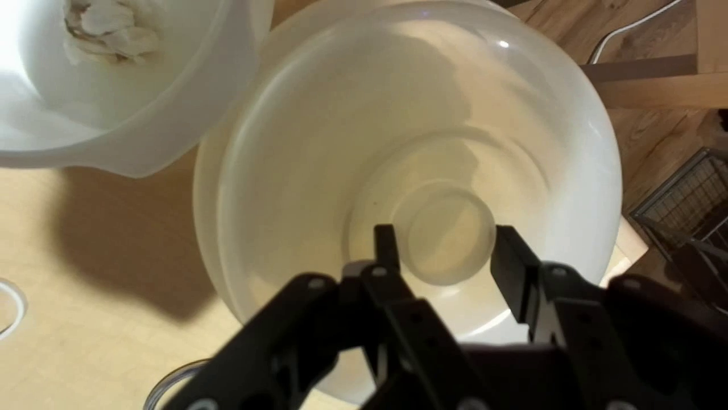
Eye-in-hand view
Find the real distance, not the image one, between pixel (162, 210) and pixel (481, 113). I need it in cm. It comes to 24.7 cm.
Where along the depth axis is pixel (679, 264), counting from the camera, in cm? Estimated at 145.3 cm.
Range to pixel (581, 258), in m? Estimated at 0.194 m.
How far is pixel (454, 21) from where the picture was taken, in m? About 0.167 m from the camera.
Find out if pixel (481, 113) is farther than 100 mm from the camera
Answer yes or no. yes
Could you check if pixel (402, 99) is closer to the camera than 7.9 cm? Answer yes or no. no
